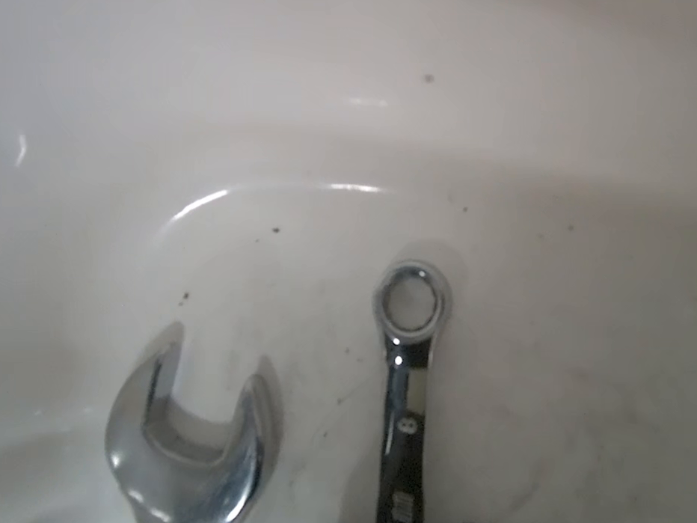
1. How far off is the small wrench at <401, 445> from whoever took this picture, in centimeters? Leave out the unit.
9.3
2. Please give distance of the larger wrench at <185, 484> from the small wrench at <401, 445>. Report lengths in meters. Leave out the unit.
0.043
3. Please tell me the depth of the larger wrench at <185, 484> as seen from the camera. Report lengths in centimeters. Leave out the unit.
10.1
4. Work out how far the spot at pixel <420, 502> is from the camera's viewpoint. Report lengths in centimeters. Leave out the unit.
9.3
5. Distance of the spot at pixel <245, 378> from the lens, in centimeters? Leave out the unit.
10.2
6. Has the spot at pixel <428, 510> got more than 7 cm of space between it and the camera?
Yes
